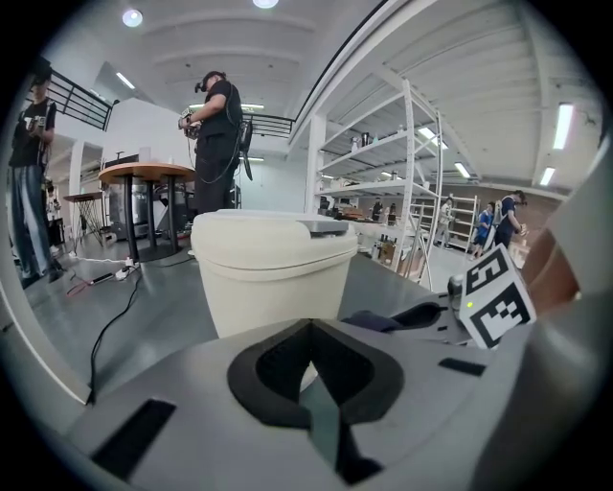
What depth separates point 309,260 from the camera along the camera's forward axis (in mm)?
130

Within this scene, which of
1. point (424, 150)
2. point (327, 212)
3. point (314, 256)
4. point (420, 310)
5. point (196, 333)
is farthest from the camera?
point (327, 212)

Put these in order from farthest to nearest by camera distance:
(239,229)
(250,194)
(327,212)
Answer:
(250,194) → (327,212) → (239,229)

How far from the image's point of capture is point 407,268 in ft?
3.498

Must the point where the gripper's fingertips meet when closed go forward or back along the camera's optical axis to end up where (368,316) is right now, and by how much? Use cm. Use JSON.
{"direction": "forward", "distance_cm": 9.3}

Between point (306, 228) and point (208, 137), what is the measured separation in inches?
49.89

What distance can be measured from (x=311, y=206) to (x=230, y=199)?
173.3cm

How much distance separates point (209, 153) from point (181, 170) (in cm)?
28.1

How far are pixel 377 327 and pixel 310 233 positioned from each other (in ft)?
0.573

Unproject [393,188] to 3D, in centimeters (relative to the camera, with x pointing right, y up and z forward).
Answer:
(82.1, 57.4, 122.9)

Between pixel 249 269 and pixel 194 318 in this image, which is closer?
pixel 249 269

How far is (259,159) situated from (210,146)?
484.5 centimetres

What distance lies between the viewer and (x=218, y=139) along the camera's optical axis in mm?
824

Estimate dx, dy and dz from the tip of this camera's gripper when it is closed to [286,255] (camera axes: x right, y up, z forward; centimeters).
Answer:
(-2.5, 4.7, 0.5)

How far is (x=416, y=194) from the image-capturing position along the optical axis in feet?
4.128

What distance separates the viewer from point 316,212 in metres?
2.741

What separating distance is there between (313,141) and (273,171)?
329.9cm

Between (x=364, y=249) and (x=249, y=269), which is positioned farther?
(x=364, y=249)

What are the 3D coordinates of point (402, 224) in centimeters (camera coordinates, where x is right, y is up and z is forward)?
(74.6, 18.1, 102.0)

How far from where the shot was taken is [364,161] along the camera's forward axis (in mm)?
1725

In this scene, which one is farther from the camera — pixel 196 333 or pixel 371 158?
pixel 371 158

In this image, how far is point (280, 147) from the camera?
4.177 metres

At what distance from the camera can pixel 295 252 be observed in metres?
0.119

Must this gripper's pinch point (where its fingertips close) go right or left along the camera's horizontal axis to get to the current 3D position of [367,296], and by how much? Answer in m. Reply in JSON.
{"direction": "right", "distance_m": 0.312}

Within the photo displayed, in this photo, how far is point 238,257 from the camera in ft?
0.350

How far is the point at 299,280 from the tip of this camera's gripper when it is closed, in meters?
0.035

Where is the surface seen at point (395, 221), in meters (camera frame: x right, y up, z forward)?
(1.067, 0.328, 1.613)
